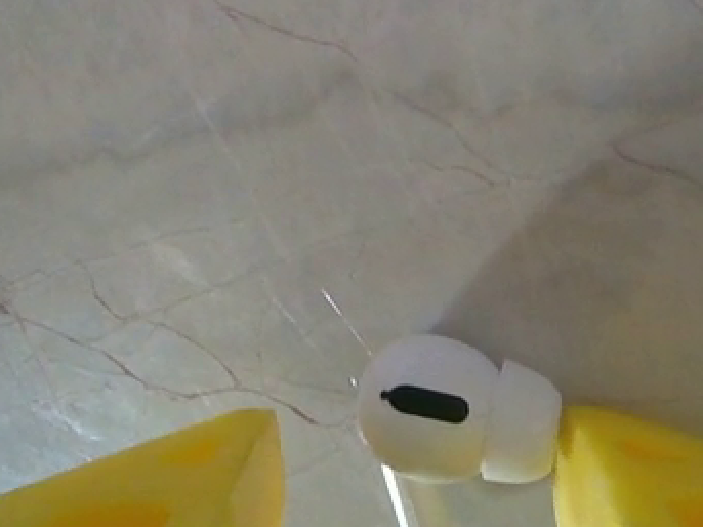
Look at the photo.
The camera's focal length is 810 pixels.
(1) How far left/right must the TCP travel to sit in line with the white earbud?
Solution: 0.3 centimetres to the right.
